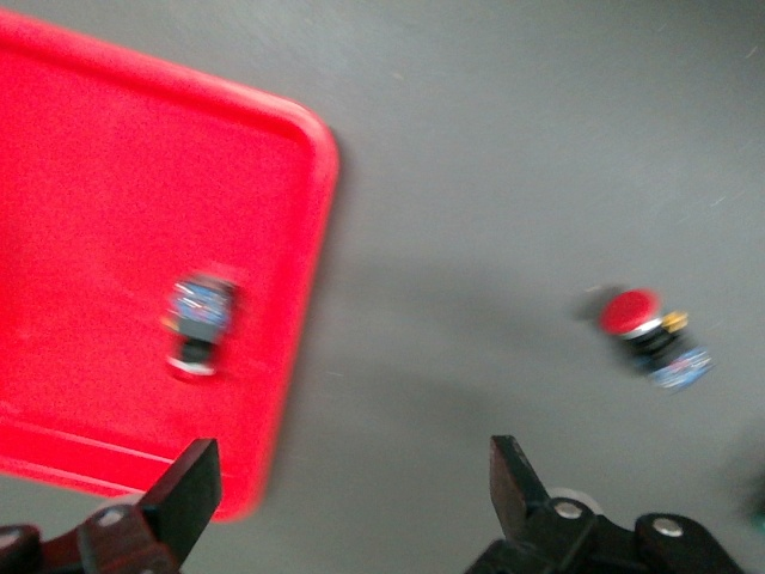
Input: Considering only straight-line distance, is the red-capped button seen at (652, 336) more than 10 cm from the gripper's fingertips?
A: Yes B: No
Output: A
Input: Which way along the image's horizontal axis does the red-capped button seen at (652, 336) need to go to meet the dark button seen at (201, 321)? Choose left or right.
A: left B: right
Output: A
